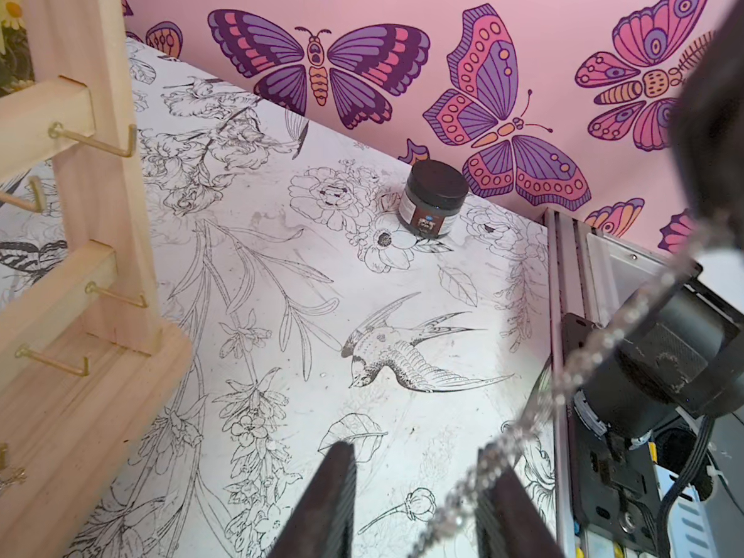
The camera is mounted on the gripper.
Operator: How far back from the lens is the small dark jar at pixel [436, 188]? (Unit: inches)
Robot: about 18.4 inches
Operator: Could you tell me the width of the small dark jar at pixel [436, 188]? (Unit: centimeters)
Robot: about 6.3 centimeters
